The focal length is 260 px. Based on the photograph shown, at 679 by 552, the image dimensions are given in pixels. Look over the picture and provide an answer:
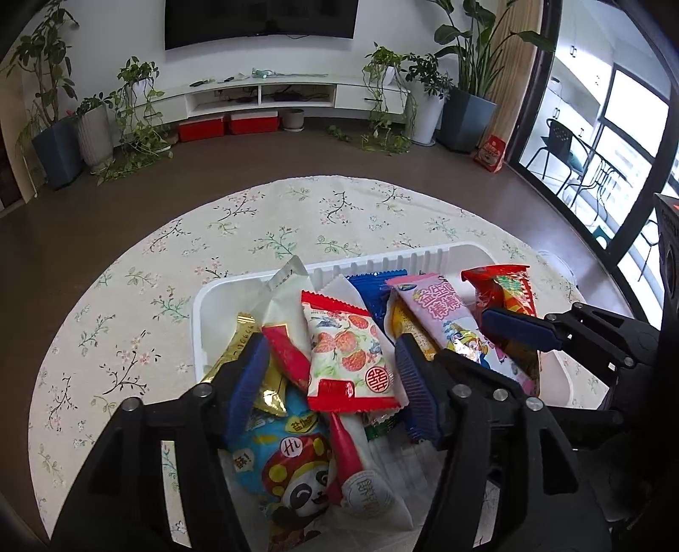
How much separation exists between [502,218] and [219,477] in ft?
5.451

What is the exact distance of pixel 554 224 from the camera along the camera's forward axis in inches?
55.55

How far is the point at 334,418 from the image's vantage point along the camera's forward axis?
99mm

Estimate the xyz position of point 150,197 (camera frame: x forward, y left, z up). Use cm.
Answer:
(105.6, 91.4, 37.9)

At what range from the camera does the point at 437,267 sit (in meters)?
0.234

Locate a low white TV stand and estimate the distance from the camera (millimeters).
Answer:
[263,91], 1437 millimeters

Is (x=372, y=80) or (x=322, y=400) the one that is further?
(x=372, y=80)

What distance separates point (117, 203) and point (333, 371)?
4.965 feet

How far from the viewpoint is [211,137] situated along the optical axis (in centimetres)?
153.4

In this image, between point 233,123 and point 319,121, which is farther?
point 319,121

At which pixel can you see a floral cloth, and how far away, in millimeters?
(263,217), 272 millimeters

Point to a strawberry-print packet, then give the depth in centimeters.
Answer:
(348,357), 11.7 centimeters

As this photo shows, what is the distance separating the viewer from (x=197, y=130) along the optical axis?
4.765 ft

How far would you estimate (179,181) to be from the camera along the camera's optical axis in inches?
45.52

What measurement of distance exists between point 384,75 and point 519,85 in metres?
1.279

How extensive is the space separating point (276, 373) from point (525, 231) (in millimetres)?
1674

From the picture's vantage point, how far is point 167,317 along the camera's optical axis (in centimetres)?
18.1

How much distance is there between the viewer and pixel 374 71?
1.336 m

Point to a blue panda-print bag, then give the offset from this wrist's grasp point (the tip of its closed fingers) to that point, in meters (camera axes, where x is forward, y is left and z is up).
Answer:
(289, 459), offset (-0.031, 0.020, -0.053)

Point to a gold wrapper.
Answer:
(238, 353)

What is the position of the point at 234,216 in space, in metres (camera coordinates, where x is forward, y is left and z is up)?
(0.271, 0.107, 0.061)

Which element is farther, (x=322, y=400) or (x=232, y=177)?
(x=232, y=177)
